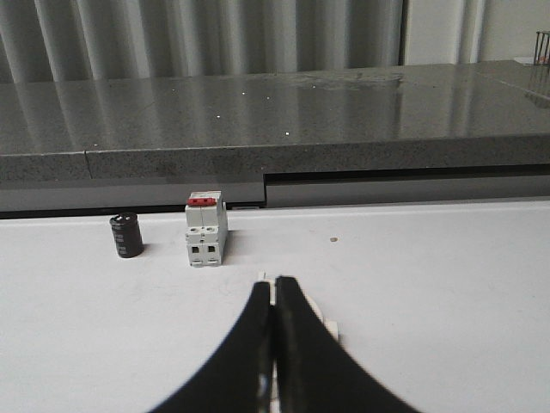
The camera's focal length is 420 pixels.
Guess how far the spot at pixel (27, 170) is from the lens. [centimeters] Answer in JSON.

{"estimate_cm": 56.6}

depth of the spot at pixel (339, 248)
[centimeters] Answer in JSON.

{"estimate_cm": 49.7}

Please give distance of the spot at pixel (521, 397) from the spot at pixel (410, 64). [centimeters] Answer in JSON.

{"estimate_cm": 92.3}

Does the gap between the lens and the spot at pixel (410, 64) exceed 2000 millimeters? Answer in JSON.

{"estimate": false}

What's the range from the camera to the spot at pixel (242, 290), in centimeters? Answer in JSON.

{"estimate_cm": 43.3}

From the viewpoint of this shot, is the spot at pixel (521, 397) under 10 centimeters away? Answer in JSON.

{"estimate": false}

